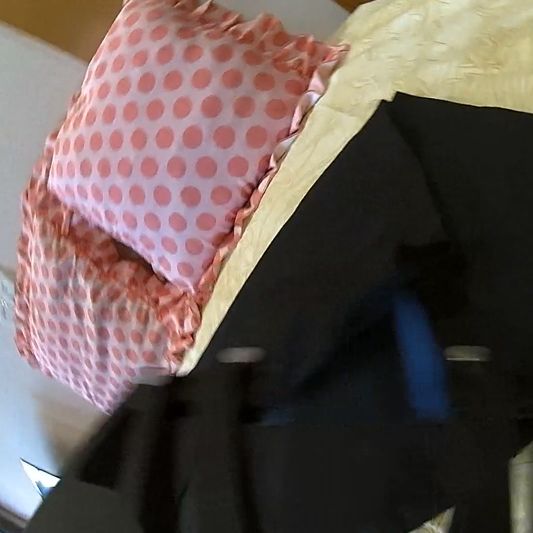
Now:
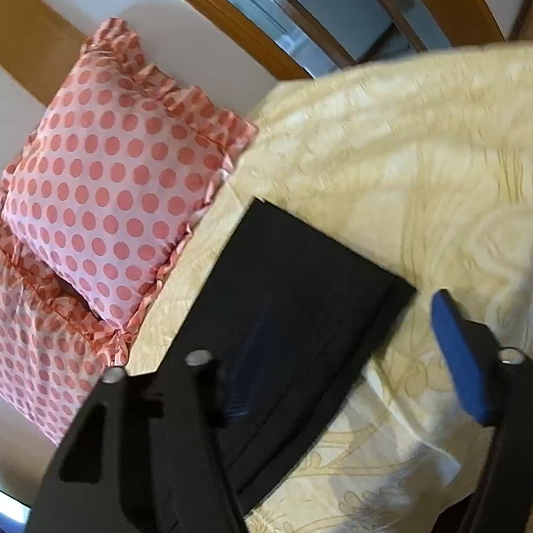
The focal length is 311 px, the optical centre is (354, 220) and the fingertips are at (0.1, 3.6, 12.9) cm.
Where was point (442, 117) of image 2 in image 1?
out of view
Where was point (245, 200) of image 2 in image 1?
[357, 109]
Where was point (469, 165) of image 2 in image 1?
out of view
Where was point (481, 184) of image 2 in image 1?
out of view
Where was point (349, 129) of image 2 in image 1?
[488, 14]
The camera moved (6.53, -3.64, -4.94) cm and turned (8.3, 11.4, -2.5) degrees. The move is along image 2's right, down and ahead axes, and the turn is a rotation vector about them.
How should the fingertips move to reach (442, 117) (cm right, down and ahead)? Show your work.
Match in image 1: out of view, so can't triangulate
Depth ≈ 17.7 cm
Right of the camera ≈ 5.4 cm
Down from the camera ≈ -6.3 cm
From the fingertips = (right, down, depth) − fingertips = (5.4, -6.3, 17.7) − (0.1, 3.6, 12.9) = (5.3, -9.9, 4.8) cm
Between the fingers? no
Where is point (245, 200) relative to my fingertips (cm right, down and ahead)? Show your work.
Match in image 1: (357, 109)
Lens distortion: too large to triangulate
Depth ≈ 30.6 cm
Right of the camera ≈ -11.3 cm
Down from the camera ≈ -2.1 cm
From the fingertips = (right, down, depth) − fingertips = (-11.3, -2.1, 30.6) − (0.1, 3.6, 12.9) = (-11.4, -5.7, 17.7) cm
Between the fingers? no
